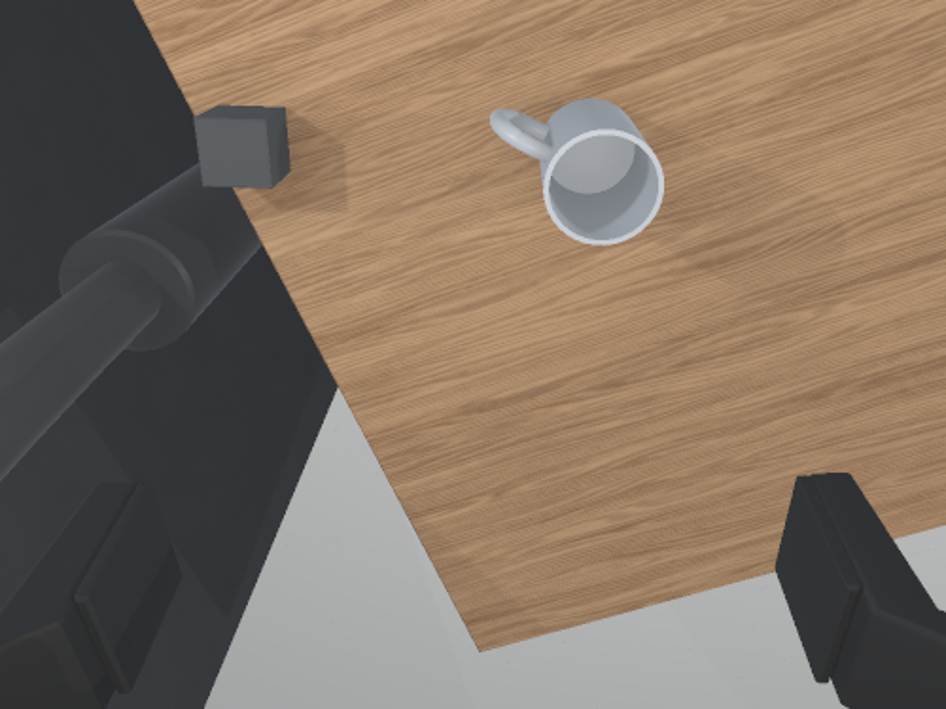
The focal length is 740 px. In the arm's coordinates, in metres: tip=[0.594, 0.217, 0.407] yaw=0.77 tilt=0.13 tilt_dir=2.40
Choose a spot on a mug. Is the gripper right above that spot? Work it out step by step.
Mug: at (593, 171)
Where the gripper would land: (508, 93)
Offset right in the image ≈ 0.055 m
Offset up in the image ≈ -0.051 m
Image right, in the arm's axes = (cos(yaw), sin(yaw)) = (cos(0.77), sin(0.77)) = (0.718, 0.696)
Image up, in the arm's axes = (-sin(yaw), cos(yaw)) = (-0.696, 0.718)
Move = offset right * image right + offset up * image up = 0.055 * (0.718, 0.696) + (-0.051) * (-0.696, 0.718) = (0.075, 0.002) m
New position = tip + move = (0.594, 0.217) + (0.075, 0.002) = (0.669, 0.219) m
Distance to move = sqrt(0.075^2 + 0.002^2) = 0.075 m
Lined up (within 0.02 m)? 0.075 >= 0.02, so no
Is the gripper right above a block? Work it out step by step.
Block: at (243, 146)
Where the gripper would land: (508, 93)
Offset right in the image ≈ -0.156 m
Offset up in the image ≈ -0.024 m
Image right, in the arm's axes = (cos(yaw), sin(yaw)) = (cos(0.77), sin(0.77)) = (0.718, 0.696)
Image up, in the arm's axes = (-sin(yaw), cos(yaw)) = (-0.696, 0.718)
Move = offset right * image right + offset up * image up = -0.156 * (0.718, 0.696) + (-0.024) * (-0.696, 0.718) = (-0.095, -0.126) m
New position = tip + move = (0.594, 0.217) + (-0.095, -0.126) = (0.499, 0.091) m
Distance to move = sqrt((-0.095)^2 + (-0.126)^2) = 0.158 m
Lined up (within 0.02 m)? 0.158 >= 0.02, so no
